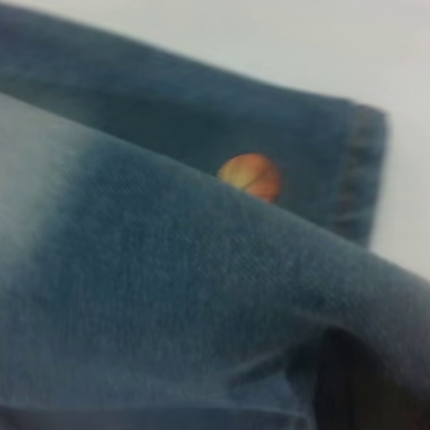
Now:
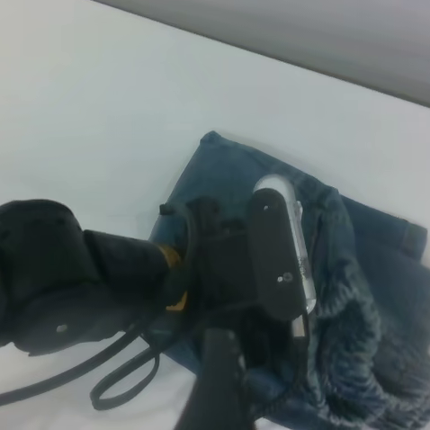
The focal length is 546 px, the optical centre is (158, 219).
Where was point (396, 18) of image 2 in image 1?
out of view
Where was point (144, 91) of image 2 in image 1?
out of view
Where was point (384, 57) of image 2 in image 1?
out of view
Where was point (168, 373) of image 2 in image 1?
out of view
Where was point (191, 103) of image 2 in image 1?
out of view
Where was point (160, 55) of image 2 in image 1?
out of view
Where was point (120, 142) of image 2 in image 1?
out of view
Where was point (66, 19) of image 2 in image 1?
out of view
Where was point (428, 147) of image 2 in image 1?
out of view
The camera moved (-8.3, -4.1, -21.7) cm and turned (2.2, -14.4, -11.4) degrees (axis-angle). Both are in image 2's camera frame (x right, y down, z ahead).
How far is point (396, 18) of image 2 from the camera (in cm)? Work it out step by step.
In image 1: out of view, so can't triangulate
Depth by eye: about 51.6 cm
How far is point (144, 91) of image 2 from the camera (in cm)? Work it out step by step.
In image 1: out of view, so can't triangulate
Depth by eye: about 60.1 cm
